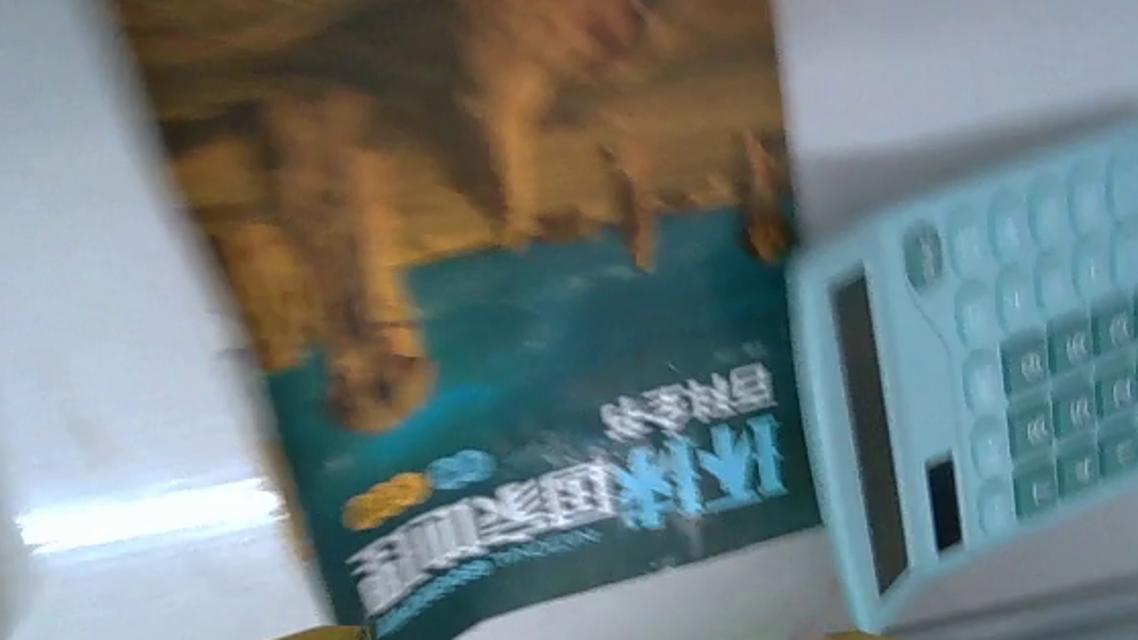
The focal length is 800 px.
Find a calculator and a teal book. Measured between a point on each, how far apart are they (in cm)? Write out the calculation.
Calculator: pixel (1006, 361), depth ~ 23.7 cm
Teal book: pixel (547, 402), depth ~ 22.4 cm
Offset across the image ~ 13.6 cm
Depth offset = 23.7 - 22.4 = 1.3 cm
Distance = sqrt(offset across the image**2 + depth offset**2) = sqrt(13.6**2 + 1.3**2) = 13.7 cm
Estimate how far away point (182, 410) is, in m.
0.214
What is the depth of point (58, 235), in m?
0.195
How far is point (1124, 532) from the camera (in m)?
0.289
